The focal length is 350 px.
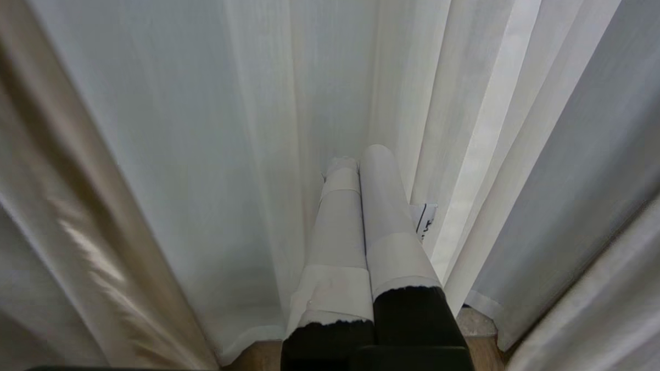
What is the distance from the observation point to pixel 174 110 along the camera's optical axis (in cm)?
42.5

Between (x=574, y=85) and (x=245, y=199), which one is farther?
(x=245, y=199)

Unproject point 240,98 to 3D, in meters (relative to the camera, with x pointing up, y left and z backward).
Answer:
(0.105, 0.109, -0.428)

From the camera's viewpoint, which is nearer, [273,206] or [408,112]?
[408,112]

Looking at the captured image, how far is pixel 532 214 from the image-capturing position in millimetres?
655

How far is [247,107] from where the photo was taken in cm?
43.8

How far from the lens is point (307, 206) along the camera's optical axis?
1.826 ft

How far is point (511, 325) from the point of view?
0.86 meters

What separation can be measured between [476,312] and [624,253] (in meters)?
0.42

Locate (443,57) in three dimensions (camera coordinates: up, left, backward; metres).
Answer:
(0.117, -0.104, -0.324)

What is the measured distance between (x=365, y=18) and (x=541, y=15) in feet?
0.51

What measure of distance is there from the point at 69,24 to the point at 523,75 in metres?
0.43

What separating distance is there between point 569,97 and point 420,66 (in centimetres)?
16.1

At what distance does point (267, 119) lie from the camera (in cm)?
45.0

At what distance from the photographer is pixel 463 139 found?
1.227 ft

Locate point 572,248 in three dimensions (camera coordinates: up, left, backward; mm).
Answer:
(-118, -453, -654)

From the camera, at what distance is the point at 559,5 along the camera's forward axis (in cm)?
29.7

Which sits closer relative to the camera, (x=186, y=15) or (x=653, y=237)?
(x=186, y=15)

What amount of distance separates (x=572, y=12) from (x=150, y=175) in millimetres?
496

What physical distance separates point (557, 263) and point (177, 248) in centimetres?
70.5

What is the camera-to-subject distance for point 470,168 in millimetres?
395
